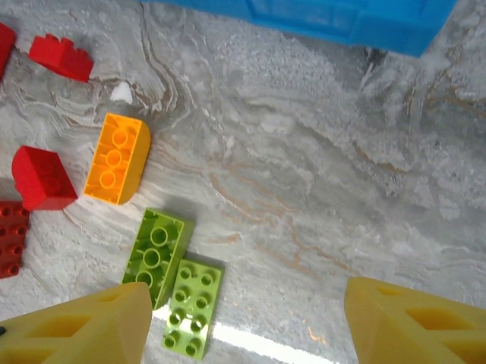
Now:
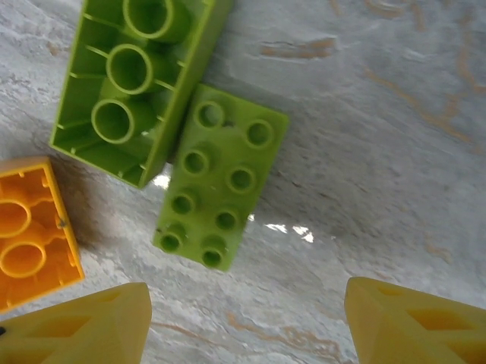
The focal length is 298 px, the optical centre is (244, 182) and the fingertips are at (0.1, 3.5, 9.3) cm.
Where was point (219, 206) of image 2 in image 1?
[192, 318]
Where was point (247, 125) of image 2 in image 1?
[201, 276]
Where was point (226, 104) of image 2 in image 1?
[191, 267]
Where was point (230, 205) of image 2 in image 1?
[198, 317]
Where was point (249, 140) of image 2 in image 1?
[203, 283]
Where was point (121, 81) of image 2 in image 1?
[148, 263]
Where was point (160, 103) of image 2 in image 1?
[163, 270]
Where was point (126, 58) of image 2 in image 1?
[150, 254]
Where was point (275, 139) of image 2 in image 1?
[214, 282]
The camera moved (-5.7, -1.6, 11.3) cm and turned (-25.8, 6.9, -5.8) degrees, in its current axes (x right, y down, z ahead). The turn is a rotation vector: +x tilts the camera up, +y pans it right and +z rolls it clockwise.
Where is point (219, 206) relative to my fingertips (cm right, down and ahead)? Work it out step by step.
Same point in image 1: (192, 318)
Lens distortion: small
Corrected for the turn = (192, 318) rotated by (25.8, -6.9, 5.8) degrees = (154, 170)
Disparity in x = 154 - 219 = -65 px
Pixels from centre = 154 - 244 = -90 px
Depth = (focal length * move right - pixels from centre * move ahead) / disparity = (298 * (-5.7) - (-90) * 11.3) / (-65) = (-1698.6 - (-1017)) / (-65) = -681.6 / (-65) = 10.5 cm
Right of the camera = (x - centre x) * depth / focal length = (219 - 244) * 10.5 / 298 = -0.9 cm
Down from the camera = (y - centre y) * depth / focal length = (206 - 182) * 10.5 / 298 = 0.8 cm
From the fingertips = (right, down, depth) - fingertips = (-0.9, 0.8, 10.5) - (0.1, 3.5, 9.3) = (-1.0, -2.7, 1.2) cm
Between the fingers? no
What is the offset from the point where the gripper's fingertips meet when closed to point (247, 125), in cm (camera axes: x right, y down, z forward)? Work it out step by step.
Same point in image 1: (201, 276)
Lens distortion: small
Corrected for the turn = (201, 276) rotated by (25.8, -6.9, 5.8) degrees = (163, 133)
Disparity in x = 163 - 247 = -84 px
Pixels from centre = 163 - 244 = -81 px
Depth = (focal length * move right - pixels from centre * move ahead) / disparity = (298 * (-5.7) - (-81) * 11.3) / (-84) = (-1698.6 - (-915.3)) / (-84) = -783.3 / (-84) = 9.3 cm
Right of the camera = (x - centre x) * depth / focal length = (247 - 244) * 9.3 / 298 = 0.1 cm
Down from the camera = (y - centre y) * depth / focal length = (125 - 182) * 9.3 / 298 = -1.8 cm
From the fingertips = (right, down, depth) - fingertips = (0.1, -1.8, 9.3) - (0.1, 3.5, 9.3) = (0.0, -5.3, 0.0) cm
Between the fingers? no
